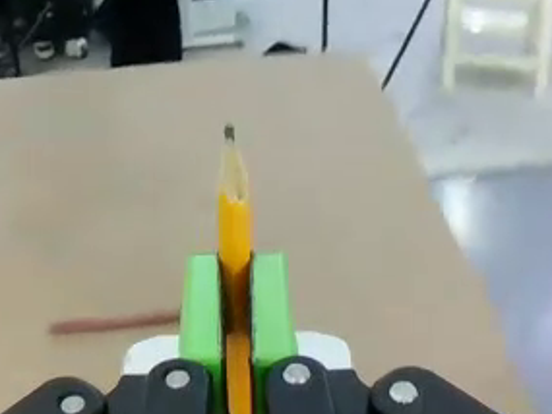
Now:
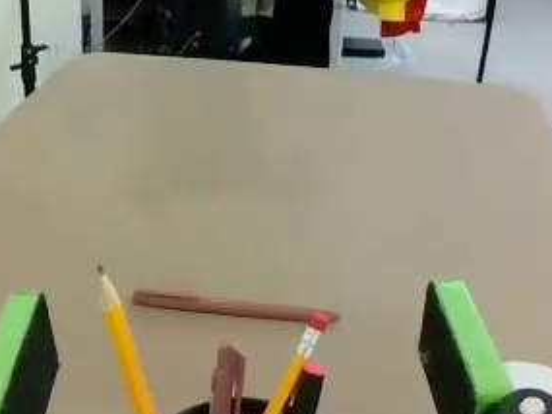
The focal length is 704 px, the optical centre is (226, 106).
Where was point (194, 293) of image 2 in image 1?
[98, 310]
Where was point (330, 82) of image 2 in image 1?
[178, 74]
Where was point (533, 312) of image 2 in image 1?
[379, 272]
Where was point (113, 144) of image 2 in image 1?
out of view
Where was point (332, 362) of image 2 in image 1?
hidden
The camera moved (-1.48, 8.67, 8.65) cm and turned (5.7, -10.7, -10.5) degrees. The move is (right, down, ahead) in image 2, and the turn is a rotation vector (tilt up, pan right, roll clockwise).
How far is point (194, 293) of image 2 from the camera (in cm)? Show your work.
In image 1: (98, 310)
Lens distortion: too large to triangulate
Estimated depth ≈ 49.1 cm
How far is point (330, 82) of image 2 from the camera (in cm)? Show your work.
In image 1: (178, 74)
Lens distortion: small
Corrected for the turn = (178, 74) rotated by (-5.7, 10.7, 10.5) degrees = (310, 148)
Disparity in y = 148 − 82 = 66 px
Pixels from centre = 148 − 106 = 42 px
Depth = (focal length × move down − pixels from centre × move ahead) ÷ disparity = (704 × 8.67 − 42 × 8.65) ÷ 66 = (6103.68 − 363.3) ÷ 66 = 5740.38 ÷ 66 = 87.0 cm
